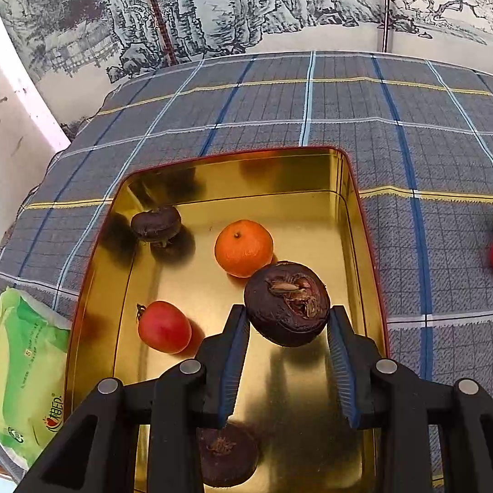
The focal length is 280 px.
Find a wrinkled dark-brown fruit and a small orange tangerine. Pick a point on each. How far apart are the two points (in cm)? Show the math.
Wrinkled dark-brown fruit: at (155, 224), depth ≈ 18.9 cm
Small orange tangerine: at (243, 248), depth ≈ 17.4 cm
Difference in the image plane ≈ 7.1 cm
Depth difference = 18.9 − 17.4 = 1.5 cm
Total distance = √(difference in the image plane² + depth difference²) = √(7.1² + 1.5²) = 7.3 cm
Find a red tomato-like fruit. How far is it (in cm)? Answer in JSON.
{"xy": [164, 327], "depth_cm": 15.0}
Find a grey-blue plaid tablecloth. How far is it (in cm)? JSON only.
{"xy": [451, 150], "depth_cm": 24.9}
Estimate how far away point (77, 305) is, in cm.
13.6
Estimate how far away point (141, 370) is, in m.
0.162
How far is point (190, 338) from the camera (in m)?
0.162
